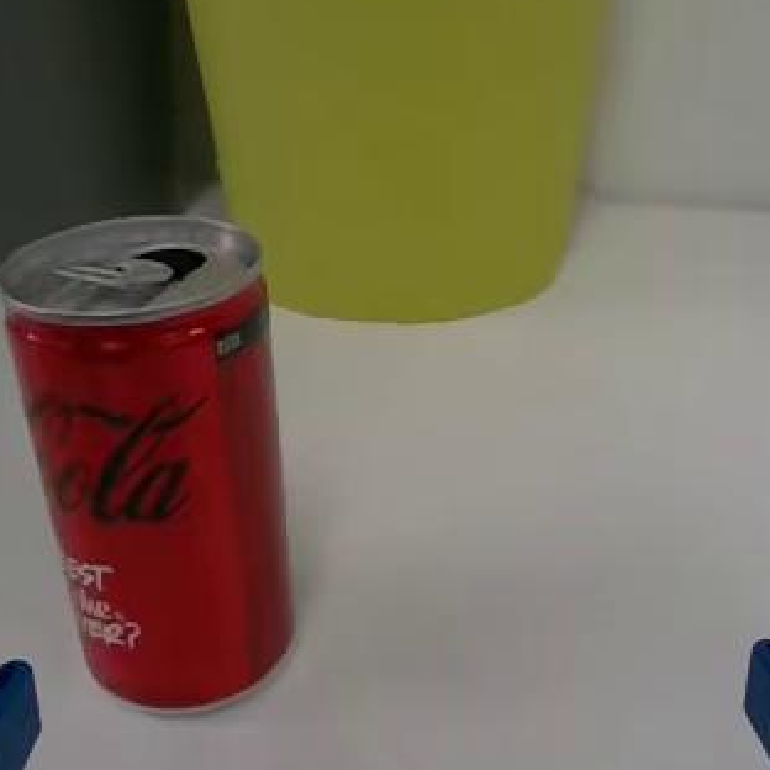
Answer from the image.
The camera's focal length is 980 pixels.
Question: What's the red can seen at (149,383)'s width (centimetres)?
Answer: 4.8 cm

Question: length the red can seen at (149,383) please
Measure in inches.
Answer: 4.3 in

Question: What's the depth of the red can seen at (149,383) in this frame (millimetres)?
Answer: 178 mm

